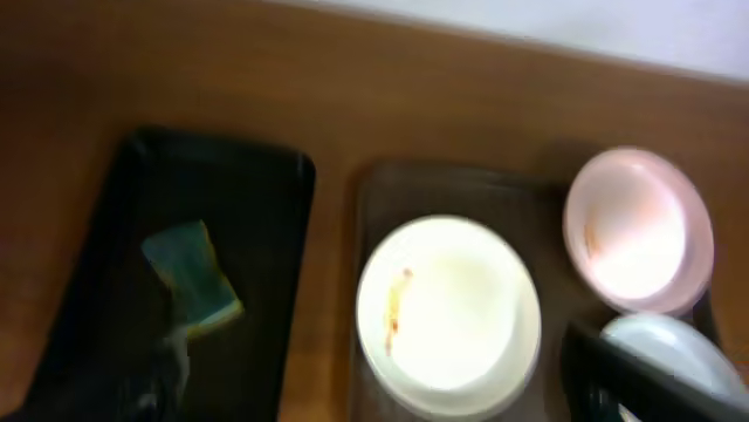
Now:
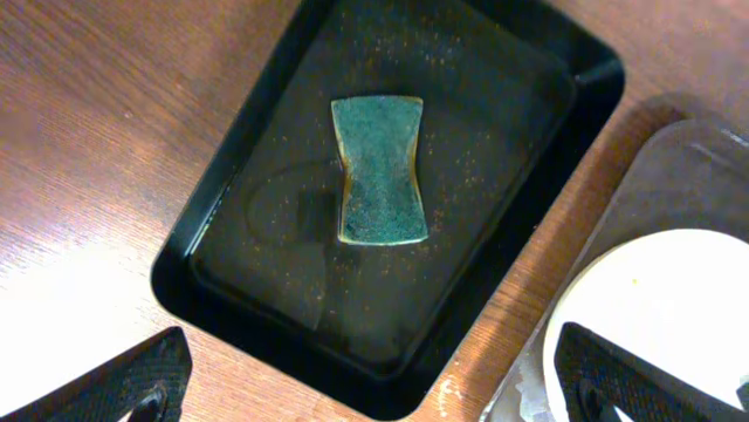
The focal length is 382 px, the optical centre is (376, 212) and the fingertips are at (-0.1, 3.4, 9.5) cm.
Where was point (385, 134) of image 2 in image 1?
[182, 249]
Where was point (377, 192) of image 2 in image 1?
[189, 288]
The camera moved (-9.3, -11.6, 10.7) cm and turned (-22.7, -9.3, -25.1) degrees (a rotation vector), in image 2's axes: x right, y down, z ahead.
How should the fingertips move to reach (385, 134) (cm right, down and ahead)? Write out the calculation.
Same point in image 1: (182, 249)
Lens distortion: small
With the camera's turn undone = (182, 249) rotated by (22.7, 9.3, 25.1) degrees = (277, 25)
Disparity in y = 25 - 134 = -109 px
Pixels from centre = 25 - 212 = -187 px
Depth = (focal length × move down - pixels from centre × move ahead) / disparity = (382 × (-11.6) - (-187) × 10.7) / (-109) = (-4431.2 - (-2000.9)) / (-109) = -2430.3 / (-109) = 22.3 cm
Right of the camera = (x - centre x) × depth / focal length = (385 - 376) × 22.3 / 382 = 0.5 cm
Down from the camera = (y - centre y) × depth / focal length = (134 - 212) × 22.3 / 382 = -4.6 cm
Offset = (right, down, depth) - fingertips = (0.5, -4.6, 22.3) - (-0.1, 3.4, 9.5) = (0.6, -8.0, 12.8) cm
Between the fingers? no
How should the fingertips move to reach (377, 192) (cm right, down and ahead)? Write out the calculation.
Same point in image 1: (189, 288)
Lens distortion: small
With the camera's turn undone = (189, 288) rotated by (22.7, 9.3, 25.1) degrees = (273, 67)
Disparity in y = 67 - 192 = -125 px
Pixels from centre = 67 - 212 = -145 px
Depth = (focal length × move down - pixels from centre × move ahead) / disparity = (382 × (-11.6) - (-145) × 10.7) / (-125) = (-4431.2 - (-1551.5)) / (-125) = -2879.7 / (-125) = 23.0 cm
Right of the camera = (x - centre x) × depth / focal length = (377 - 376) × 23.0 / 382 = 0.1 cm
Down from the camera = (y - centre y) × depth / focal length = (192 - 212) × 23.0 / 382 = -1.2 cm
Offset = (right, down, depth) - fingertips = (0.1, -1.2, 23.0) - (-0.1, 3.4, 9.5) = (0.2, -4.6, 13.5) cm
Between the fingers? no
